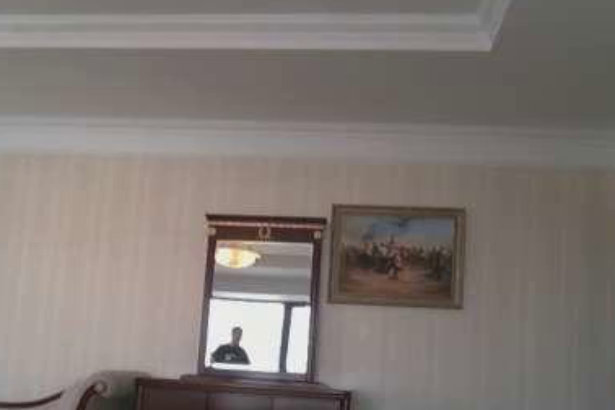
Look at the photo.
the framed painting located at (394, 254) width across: 0.79 meters
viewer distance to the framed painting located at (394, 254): 3.87 meters
